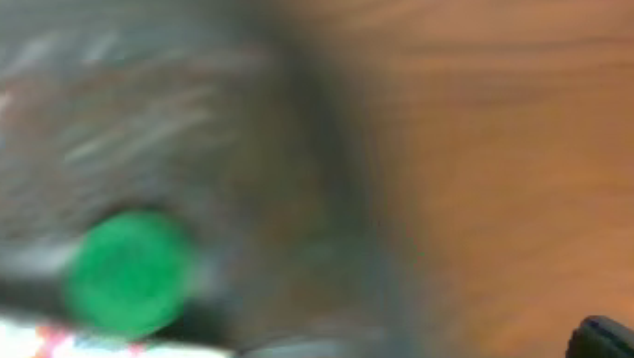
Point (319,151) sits 52.7 cm from the camera.
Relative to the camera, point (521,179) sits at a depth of 55.6 cm.
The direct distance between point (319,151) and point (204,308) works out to 16.6 cm.
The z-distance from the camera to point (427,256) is 51.3 cm.
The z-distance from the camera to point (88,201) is 47.0 cm.
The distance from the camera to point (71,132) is 48.6 cm.
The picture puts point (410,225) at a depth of 52.0 cm.
